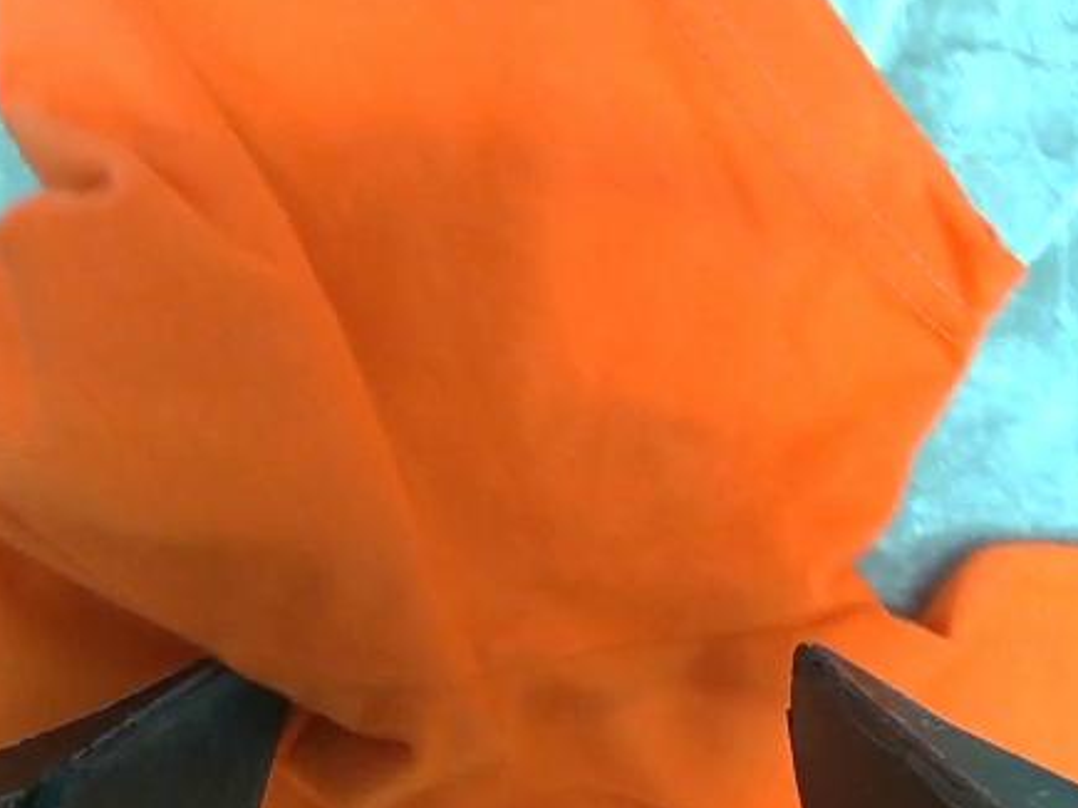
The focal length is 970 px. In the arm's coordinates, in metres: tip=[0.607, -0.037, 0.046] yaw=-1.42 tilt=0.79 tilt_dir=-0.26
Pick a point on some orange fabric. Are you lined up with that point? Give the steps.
Orange fabric: pixel (462, 348)
Going straight down, the gripper lands at: (506, 640)
Error right in the picture ~ -0.007 m
Error up in the picture ~ 0.048 m
Picture right, in the arm's axes = (cos(yaw), sin(yaw)) = (cos(-1.42), sin(-1.42)) = (0.150, -0.989)
Picture up, in the arm's axes = (-sin(yaw), cos(yaw)) = (0.989, 0.150)
Move = error right * picture right + error up * picture up = -0.007 * (0.150, -0.989) + 0.048 * (0.989, 0.150) = (0.046, 0.014) m
New position = tip + move = (0.607, -0.037) + (0.046, 0.014) = (0.653, -0.023) m
Distance to move = sqrt(0.046**2 + 0.014**2) = 0.048 m
Lined up (within 0.02 m)? 0.048 >= 0.02, so no
